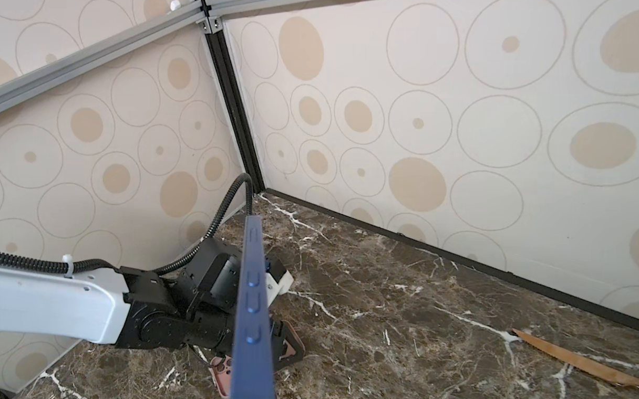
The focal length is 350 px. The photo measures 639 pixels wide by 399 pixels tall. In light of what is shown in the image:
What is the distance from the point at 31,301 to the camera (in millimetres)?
246

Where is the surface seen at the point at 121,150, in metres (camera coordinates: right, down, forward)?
(-0.405, -0.095, 0.671)

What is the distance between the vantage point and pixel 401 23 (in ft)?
1.838

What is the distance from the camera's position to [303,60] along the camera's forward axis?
2.278 ft

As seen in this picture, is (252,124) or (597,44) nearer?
(597,44)

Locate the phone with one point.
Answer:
[252, 308]

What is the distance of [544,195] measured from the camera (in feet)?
1.870

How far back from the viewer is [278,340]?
46.1 cm

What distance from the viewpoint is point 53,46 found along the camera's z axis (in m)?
0.545

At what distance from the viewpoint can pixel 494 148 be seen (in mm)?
578

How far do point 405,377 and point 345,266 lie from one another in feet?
0.734

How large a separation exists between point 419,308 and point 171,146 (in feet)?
1.931

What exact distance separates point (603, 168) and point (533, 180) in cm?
7.3

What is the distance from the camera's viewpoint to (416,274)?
2.129ft

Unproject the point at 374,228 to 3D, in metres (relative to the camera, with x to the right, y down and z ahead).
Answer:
(0.106, 0.060, 0.764)

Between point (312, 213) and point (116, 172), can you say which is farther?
point (312, 213)

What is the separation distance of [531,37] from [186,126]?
2.037 ft

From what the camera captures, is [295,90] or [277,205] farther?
[277,205]
